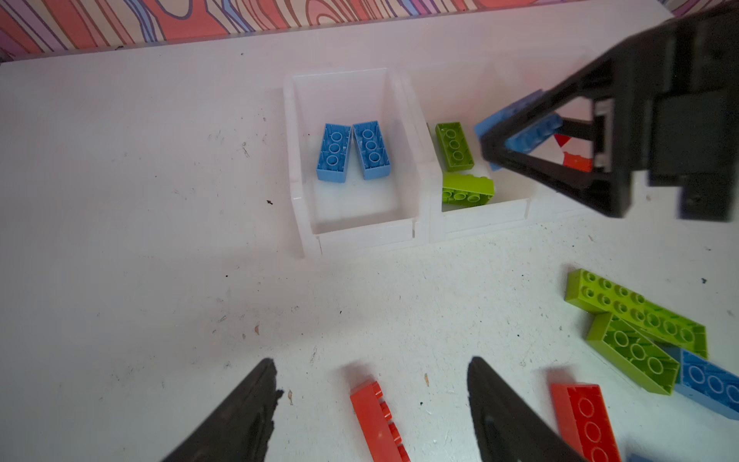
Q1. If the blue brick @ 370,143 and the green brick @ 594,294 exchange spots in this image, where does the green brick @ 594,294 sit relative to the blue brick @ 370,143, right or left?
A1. left

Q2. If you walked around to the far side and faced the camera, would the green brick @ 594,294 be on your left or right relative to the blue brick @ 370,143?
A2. left

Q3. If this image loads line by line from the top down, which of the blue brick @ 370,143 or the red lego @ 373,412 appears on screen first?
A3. the blue brick

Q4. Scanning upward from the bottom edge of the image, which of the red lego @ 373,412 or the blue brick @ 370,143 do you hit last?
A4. the blue brick

